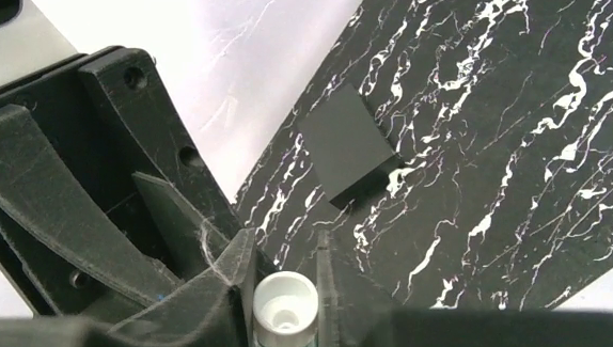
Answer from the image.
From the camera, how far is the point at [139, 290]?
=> It's roughly 139 mm from the lens.
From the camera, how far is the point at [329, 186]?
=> It's roughly 589 mm from the lens.
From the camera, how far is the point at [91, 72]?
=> It's roughly 148 mm from the lens.
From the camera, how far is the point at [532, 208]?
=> It's roughly 445 mm from the lens.
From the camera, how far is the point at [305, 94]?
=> It's roughly 752 mm from the lens.
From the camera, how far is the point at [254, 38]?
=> It's roughly 731 mm from the lens.
